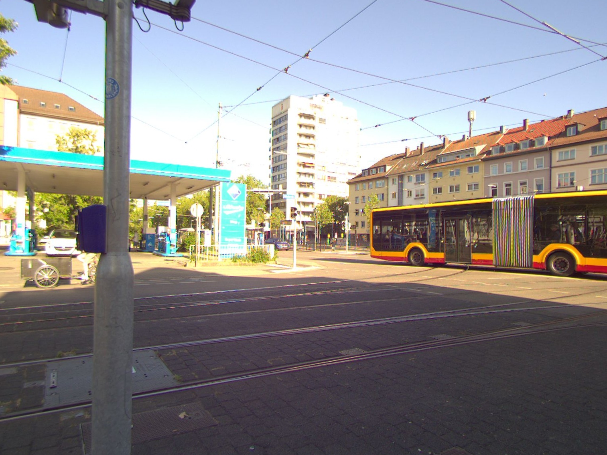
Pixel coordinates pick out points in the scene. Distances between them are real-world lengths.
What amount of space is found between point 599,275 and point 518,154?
50.6 m

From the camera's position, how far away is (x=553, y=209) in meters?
16.6

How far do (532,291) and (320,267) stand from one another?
8976 millimetres

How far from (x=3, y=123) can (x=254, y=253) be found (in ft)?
152

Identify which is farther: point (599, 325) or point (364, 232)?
point (364, 232)

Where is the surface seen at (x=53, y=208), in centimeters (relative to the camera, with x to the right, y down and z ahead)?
(-3096, -223, 4764)

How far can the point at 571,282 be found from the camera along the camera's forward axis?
502 inches

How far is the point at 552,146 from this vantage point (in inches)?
2217

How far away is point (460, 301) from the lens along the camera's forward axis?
8.56 metres

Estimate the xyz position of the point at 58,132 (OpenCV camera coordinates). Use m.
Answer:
(-34.59, -12.91, 54.46)

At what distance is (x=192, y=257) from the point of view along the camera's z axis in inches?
697

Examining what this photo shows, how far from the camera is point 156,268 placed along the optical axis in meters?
15.4

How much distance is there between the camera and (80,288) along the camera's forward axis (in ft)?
32.0

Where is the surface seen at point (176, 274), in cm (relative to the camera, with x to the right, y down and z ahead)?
(-467, 167, 1426)

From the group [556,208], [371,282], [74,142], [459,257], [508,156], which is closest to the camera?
[371,282]

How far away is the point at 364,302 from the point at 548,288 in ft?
21.0

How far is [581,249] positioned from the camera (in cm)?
1560

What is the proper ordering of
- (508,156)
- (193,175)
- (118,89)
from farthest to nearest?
(508,156) > (193,175) > (118,89)

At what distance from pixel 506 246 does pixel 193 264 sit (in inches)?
543

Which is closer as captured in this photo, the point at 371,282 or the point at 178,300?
the point at 178,300

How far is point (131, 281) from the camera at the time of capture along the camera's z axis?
11.7m

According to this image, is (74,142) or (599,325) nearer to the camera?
(599,325)

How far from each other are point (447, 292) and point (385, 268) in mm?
7579
